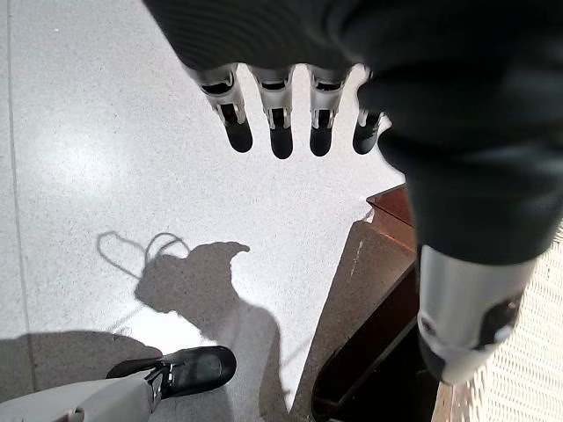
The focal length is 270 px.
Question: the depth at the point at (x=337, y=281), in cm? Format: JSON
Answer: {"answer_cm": 59.3}

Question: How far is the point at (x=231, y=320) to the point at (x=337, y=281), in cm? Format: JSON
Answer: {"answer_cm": 23.3}

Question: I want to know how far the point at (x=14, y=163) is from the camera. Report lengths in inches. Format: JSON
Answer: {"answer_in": 17.7}

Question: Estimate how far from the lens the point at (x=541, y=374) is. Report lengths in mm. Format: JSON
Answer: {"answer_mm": 312}

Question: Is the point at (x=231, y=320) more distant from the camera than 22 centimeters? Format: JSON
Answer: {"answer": true}

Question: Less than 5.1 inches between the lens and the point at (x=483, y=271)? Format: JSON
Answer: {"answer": true}

